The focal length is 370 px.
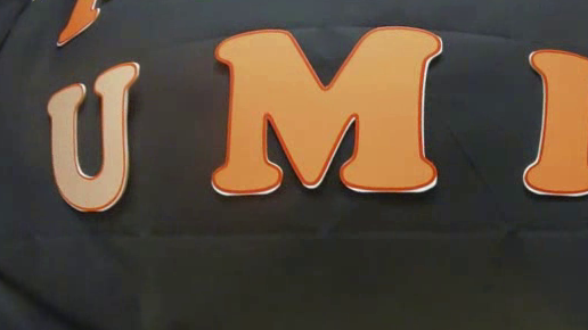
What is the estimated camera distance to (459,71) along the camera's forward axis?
0.563 m

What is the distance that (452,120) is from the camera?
0.561 meters

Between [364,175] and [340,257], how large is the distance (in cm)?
16.4

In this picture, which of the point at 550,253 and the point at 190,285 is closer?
the point at 550,253

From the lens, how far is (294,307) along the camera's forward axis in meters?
0.621

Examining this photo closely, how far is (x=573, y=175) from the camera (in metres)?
0.497

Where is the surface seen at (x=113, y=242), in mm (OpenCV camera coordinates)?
(-403, 154, 713)

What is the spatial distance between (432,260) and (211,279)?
0.415 m

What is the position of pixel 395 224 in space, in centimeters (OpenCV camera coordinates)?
(16.8, 11.2, 57.9)

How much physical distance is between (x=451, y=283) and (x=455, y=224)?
4.75 inches

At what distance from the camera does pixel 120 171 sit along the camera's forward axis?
2.222ft

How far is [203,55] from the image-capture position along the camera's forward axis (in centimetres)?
65.3

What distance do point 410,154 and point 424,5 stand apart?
31.9 centimetres

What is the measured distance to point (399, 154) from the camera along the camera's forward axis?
1.874 ft

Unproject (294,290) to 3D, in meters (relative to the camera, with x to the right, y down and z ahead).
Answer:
(-0.006, 0.252, 0.621)

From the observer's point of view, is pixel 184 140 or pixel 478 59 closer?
pixel 478 59

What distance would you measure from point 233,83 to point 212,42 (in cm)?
11.5

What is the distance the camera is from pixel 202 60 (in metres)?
0.652

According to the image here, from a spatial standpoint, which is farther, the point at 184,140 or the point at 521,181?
the point at 184,140

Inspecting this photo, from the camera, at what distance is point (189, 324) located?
2.244 feet

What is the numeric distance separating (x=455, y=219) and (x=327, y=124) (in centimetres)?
27.7
